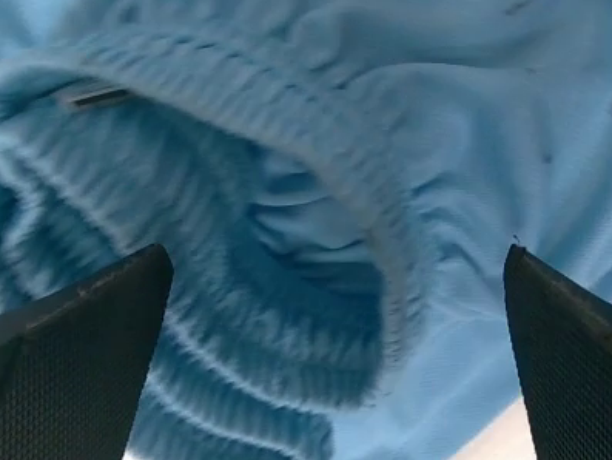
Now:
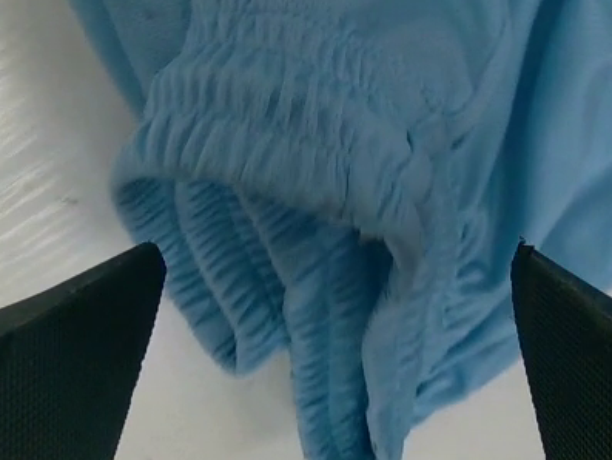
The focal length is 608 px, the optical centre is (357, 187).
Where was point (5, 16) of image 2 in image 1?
out of view
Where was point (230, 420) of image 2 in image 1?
out of view
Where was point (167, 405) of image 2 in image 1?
out of view
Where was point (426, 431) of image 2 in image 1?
out of view
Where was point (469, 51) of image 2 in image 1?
hidden
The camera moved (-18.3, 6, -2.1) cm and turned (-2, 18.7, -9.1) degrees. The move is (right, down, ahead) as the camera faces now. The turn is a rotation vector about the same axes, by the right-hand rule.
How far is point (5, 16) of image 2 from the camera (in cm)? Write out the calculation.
In image 1: out of view, so can't triangulate
Estimated depth ≈ 15.9 cm
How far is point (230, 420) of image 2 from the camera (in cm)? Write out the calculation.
In image 1: out of view, so can't triangulate
Estimated depth ≈ 24.5 cm
